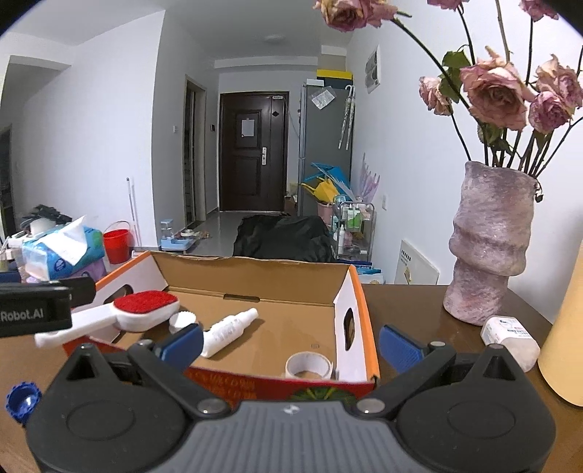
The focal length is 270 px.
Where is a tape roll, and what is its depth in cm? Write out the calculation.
Location: (309, 366)
Edges: (285, 364), (332, 365)
Span in pixels = sqrt((332 - 285)^2 + (365 - 364)^2) = 47 px
True span ≈ 4.7 cm
Distance from the camera = focal length * true span / span in pixels = 270 * 4.7 / 47 = 27.0 cm
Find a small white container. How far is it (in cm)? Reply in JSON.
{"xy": [510, 337], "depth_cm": 24.6}
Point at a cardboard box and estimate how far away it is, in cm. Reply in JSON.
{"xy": [255, 389], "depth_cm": 18.5}
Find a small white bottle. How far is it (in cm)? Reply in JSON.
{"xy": [228, 331], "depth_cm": 30.1}
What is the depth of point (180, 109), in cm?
269.6
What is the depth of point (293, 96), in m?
3.906
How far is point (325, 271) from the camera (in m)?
0.389
